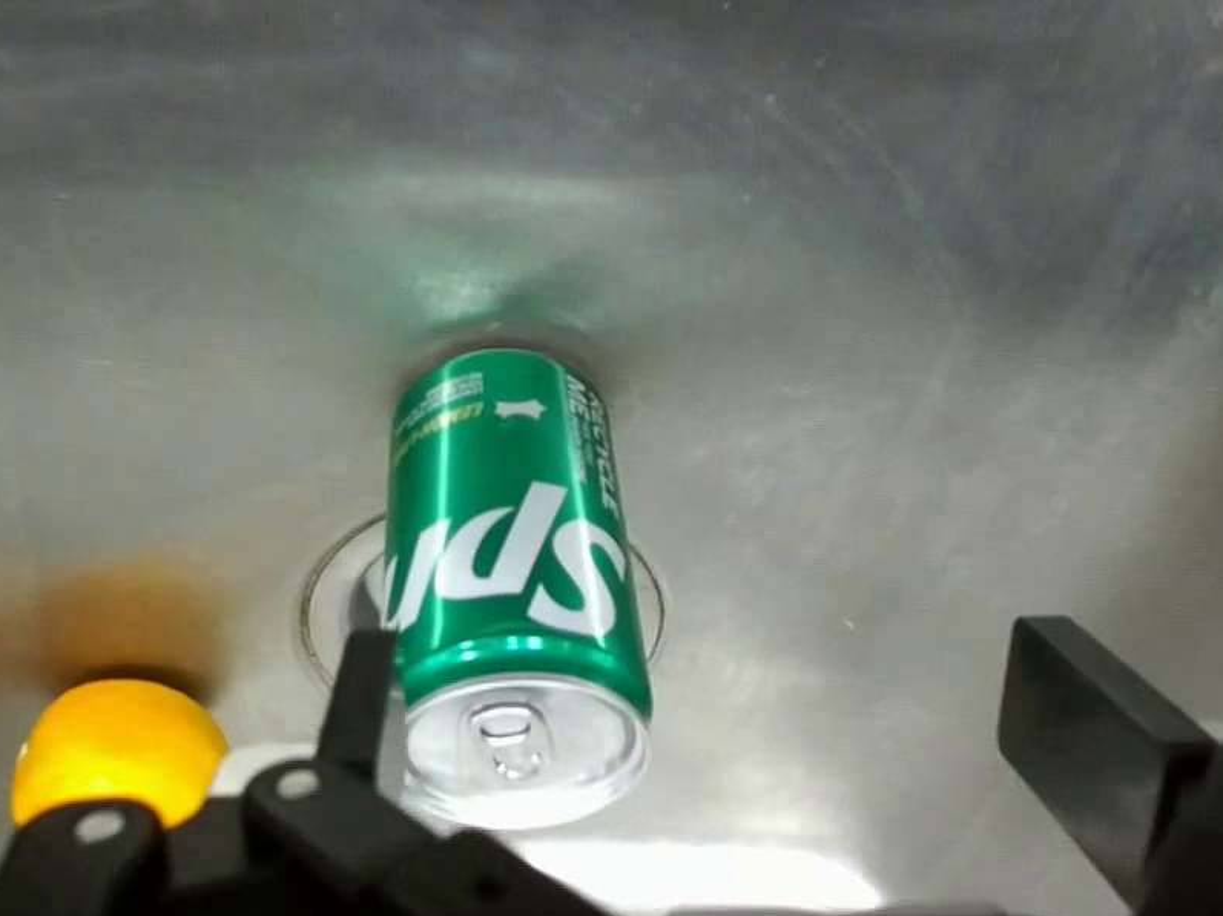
How much is the width of the green can? Answer in a sentence. -> I'd put it at 53 millimeters.
Determine the length of the green can. Tell me briefly. -> Best guess, 113 millimeters.
The green can — depth? Answer in a sentence. -> That's 222 millimeters.
